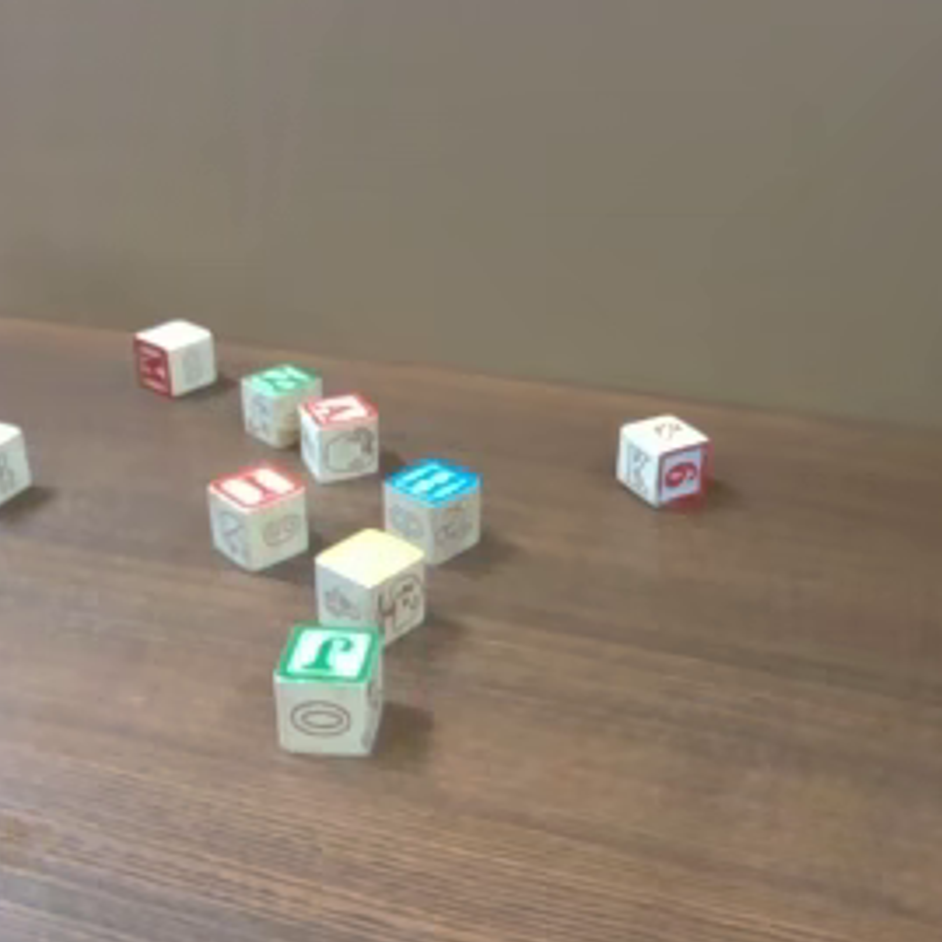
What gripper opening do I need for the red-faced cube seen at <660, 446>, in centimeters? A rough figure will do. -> Probably around 4 cm.
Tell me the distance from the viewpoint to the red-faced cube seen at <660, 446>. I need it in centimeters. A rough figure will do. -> 52 cm, roughly.
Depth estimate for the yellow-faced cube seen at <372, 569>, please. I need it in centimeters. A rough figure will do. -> Somewhere near 41 cm.
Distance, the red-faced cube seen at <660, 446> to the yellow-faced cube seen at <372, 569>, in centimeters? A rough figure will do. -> Estimated: 16 cm.
